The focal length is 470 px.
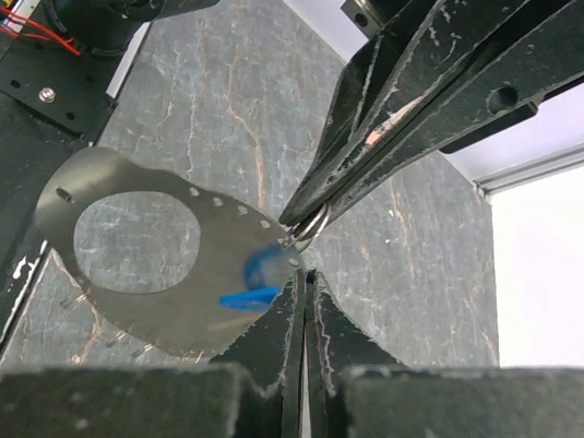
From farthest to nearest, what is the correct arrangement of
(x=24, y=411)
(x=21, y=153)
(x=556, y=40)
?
(x=21, y=153), (x=556, y=40), (x=24, y=411)

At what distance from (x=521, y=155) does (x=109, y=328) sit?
2.680 ft

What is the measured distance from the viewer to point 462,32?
5.32 inches

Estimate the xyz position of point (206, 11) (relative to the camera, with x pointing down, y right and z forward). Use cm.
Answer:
(-22.3, -9.1, 51.3)

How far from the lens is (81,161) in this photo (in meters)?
0.37

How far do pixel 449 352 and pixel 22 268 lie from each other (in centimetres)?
55.5

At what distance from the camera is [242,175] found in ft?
1.59

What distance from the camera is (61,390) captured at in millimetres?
32

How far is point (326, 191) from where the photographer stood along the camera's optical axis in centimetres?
16.0

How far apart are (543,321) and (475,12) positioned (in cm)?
78.4

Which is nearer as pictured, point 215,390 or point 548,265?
point 215,390

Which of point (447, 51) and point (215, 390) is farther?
point (447, 51)

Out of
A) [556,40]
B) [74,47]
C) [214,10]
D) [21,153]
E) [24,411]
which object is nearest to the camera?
[24,411]

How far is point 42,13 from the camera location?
0.37 m

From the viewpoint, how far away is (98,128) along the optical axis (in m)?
0.39

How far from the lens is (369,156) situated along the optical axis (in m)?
0.15

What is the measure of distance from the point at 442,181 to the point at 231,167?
0.45m

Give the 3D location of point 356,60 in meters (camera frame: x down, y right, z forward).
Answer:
(-0.065, 0.027, 0.194)

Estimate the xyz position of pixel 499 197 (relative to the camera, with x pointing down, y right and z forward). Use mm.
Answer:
(-45, 427, 951)

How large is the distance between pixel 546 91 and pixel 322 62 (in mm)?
531

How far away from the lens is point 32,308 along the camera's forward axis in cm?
32.0

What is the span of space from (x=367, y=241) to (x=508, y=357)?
0.40 m
